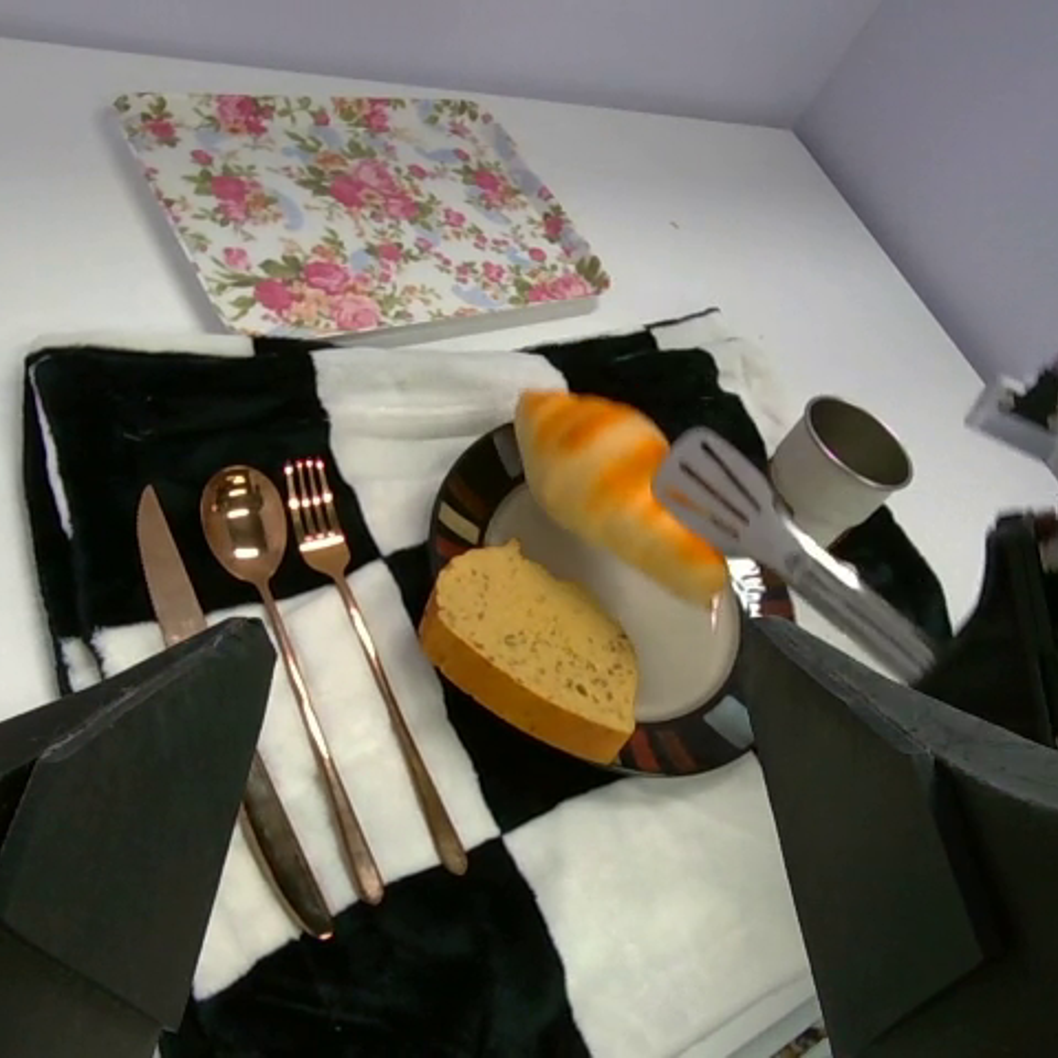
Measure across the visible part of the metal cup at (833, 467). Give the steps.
True span ≈ 7.2 cm
Edges: (792, 426), (876, 510)
Span in the image = √((876 - 792)² + (510 - 426)²) = 119 px
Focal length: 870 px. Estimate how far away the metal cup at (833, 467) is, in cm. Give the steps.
Depth = focal length × true span / span in the image = 870 × 7.2 / 119 = 52.6 cm
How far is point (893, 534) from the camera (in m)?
0.591
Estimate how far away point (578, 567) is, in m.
0.464
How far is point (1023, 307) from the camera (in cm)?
80.0
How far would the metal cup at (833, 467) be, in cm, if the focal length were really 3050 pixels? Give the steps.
Depth = focal length × true span / span in the image = 3050 × 7.2 / 119 = 184.5 cm
